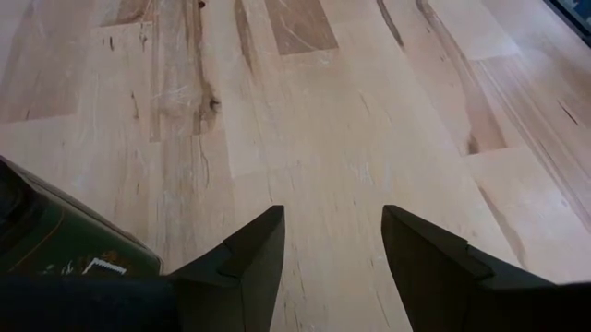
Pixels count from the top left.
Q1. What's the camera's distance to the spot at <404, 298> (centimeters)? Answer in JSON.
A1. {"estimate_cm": 9}

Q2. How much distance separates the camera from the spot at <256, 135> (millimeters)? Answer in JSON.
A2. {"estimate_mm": 177}

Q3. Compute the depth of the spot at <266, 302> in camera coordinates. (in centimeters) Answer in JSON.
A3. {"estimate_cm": 8}

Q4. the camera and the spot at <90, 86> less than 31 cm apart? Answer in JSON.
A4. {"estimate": true}

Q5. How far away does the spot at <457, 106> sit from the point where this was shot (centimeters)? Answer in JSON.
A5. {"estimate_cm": 19}

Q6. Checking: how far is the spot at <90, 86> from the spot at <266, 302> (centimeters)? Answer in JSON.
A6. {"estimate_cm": 19}

